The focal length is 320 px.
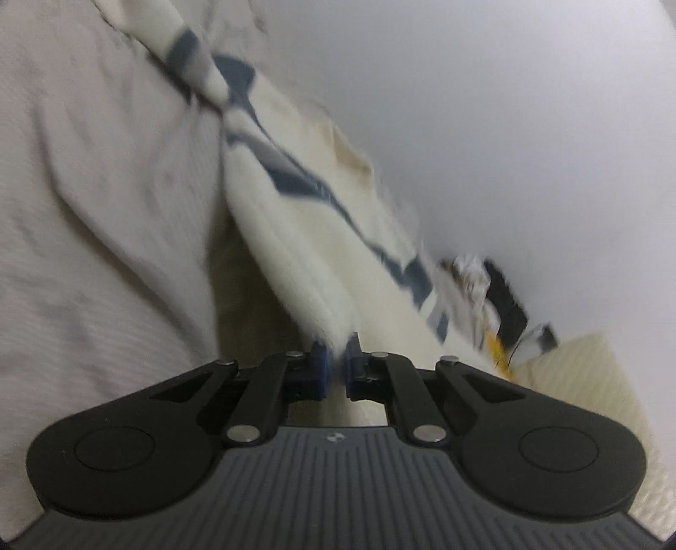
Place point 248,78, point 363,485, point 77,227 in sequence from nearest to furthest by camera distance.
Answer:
point 363,485, point 77,227, point 248,78

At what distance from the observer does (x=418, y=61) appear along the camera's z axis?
105.4 cm

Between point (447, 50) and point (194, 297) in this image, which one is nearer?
point (194, 297)

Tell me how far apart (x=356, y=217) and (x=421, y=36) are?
1.04m

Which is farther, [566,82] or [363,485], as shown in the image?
[566,82]

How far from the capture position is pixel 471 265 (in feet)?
3.92

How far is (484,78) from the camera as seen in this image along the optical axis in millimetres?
1016

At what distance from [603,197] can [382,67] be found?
1.17 m

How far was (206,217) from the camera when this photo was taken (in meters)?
0.24

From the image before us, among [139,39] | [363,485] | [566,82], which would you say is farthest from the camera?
[566,82]

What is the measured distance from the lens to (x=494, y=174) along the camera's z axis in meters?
1.18

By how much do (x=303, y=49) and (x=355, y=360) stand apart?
4.709 feet

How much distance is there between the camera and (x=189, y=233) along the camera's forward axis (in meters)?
0.22

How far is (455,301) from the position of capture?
0.83 metres

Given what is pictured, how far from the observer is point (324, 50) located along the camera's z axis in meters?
1.12

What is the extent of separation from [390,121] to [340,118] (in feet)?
0.69

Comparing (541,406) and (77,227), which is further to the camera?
(77,227)

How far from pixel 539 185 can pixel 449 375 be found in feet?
4.62

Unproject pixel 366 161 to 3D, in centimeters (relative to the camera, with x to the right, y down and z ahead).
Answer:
(6.4, -23.5, 64.5)

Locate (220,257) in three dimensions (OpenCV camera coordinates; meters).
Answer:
(-0.090, -0.012, 0.235)

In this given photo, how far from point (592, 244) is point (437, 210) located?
32.49 inches

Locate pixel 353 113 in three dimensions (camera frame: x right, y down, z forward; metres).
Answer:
(0.069, -0.663, 1.213)

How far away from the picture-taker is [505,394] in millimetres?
76
